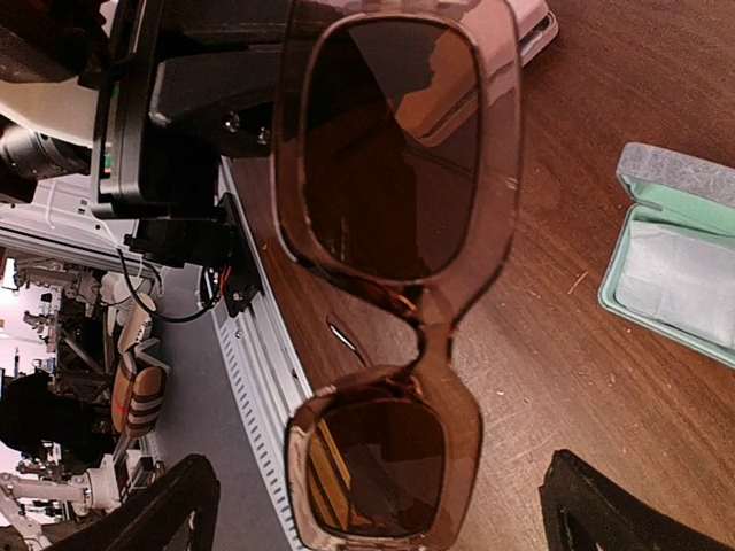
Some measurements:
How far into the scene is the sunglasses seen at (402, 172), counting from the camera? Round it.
3 inches
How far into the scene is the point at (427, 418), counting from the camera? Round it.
3 inches
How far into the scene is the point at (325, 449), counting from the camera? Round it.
3 inches
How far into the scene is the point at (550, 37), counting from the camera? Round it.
10 inches
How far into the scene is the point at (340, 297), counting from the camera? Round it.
14 inches
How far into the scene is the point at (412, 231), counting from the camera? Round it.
3 inches
